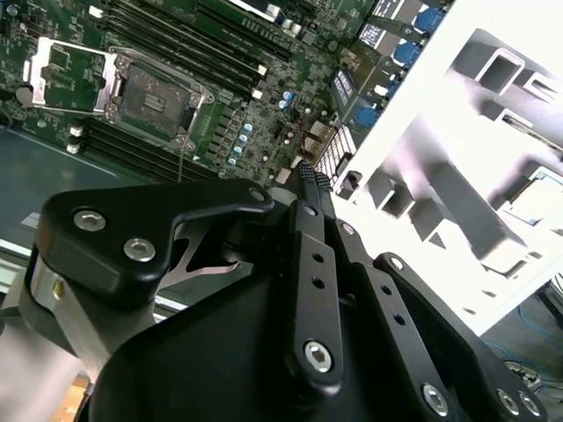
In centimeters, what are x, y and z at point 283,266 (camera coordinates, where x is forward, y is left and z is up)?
(9.4, -0.1, -1.5)

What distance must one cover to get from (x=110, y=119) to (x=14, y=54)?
3.84 inches

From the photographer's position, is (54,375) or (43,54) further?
(54,375)

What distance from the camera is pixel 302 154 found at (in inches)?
13.33

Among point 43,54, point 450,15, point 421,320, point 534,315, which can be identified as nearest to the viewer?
point 421,320

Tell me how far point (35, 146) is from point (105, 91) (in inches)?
3.99

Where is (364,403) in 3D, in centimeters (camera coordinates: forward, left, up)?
(6.7, -1.6, -3.7)

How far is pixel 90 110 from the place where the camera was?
1.133 ft

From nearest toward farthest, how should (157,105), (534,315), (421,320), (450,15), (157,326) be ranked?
(157,326) → (421,320) → (450,15) → (157,105) → (534,315)

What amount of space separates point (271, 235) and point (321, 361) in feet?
0.171

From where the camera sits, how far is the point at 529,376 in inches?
74.14

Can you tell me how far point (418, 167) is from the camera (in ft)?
1.250

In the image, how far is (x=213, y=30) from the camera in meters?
0.303

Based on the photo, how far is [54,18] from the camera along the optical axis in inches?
11.95

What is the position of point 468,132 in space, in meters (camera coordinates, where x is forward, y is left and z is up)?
(0.357, -0.194, 0.080)

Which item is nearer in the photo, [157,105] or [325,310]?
[325,310]

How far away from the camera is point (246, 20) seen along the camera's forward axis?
0.297 m

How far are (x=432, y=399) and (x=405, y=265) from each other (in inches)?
2.28

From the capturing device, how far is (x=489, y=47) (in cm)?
29.3

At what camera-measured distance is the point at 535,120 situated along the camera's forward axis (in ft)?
1.141

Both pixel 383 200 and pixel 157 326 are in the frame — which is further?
pixel 383 200

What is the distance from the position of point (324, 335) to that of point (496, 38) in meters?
0.353

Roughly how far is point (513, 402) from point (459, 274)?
0.437 m
